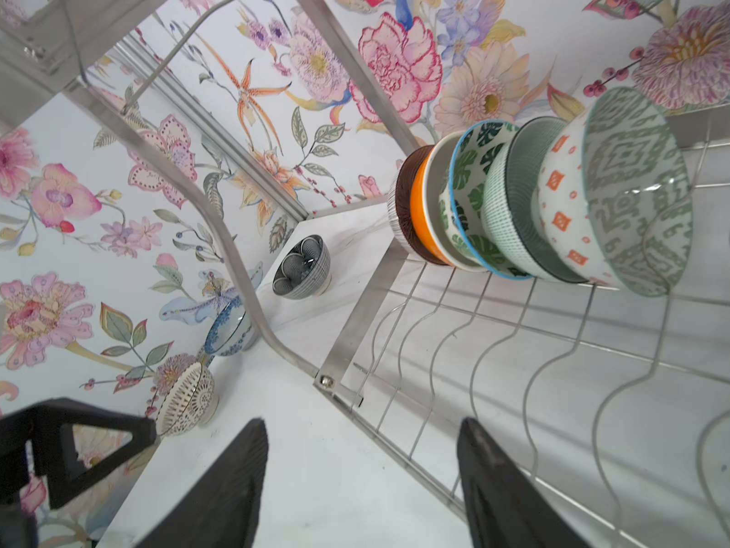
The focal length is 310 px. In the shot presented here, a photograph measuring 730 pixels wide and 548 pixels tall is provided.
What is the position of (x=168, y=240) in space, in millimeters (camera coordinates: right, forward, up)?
(-423, 647, 69)

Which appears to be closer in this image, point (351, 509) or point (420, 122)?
point (351, 509)

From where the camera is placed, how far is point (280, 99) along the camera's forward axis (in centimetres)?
54.4

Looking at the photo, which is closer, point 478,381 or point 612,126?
point 612,126

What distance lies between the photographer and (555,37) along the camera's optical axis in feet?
1.008

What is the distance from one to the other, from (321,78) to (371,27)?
0.397 feet

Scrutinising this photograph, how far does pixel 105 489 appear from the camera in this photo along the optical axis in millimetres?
590

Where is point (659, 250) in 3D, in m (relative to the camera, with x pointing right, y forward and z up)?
(0.198, 0.208, 0.015)

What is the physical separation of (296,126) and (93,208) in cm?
41.0

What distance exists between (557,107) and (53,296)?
82.6 centimetres

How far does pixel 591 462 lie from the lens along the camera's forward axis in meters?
0.200

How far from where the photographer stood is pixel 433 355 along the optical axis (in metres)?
0.308

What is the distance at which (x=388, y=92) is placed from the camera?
0.440m

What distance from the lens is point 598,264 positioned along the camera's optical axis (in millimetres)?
168

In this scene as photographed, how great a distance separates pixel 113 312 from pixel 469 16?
73.9 centimetres

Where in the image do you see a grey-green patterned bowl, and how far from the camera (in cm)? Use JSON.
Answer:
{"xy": [639, 189], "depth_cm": 22.2}

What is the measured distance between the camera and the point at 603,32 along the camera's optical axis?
28.9 centimetres

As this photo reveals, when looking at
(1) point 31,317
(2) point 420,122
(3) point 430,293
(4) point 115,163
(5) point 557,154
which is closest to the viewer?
(5) point 557,154
